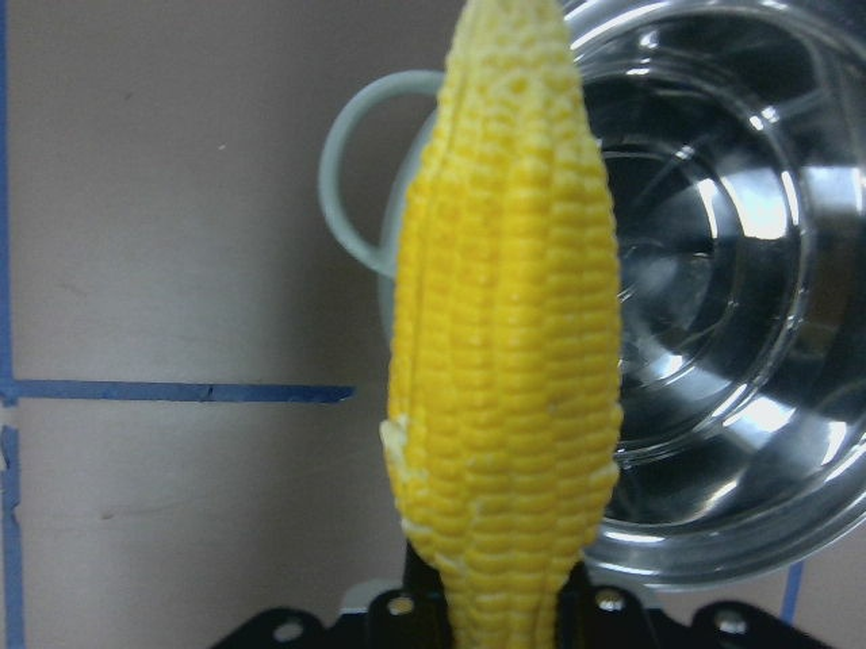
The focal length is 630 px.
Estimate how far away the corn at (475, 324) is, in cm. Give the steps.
Real size ≈ 4.4 cm
Opposite edges: (395, 324), (619, 324)
Size in the image = 619 − 395 = 224 px
Distance = focal length × real size / size in the image = 630 × 4.4 / 224 = 12.4 cm
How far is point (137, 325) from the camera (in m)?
0.335
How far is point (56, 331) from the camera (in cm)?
33.1
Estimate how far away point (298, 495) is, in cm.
36.4
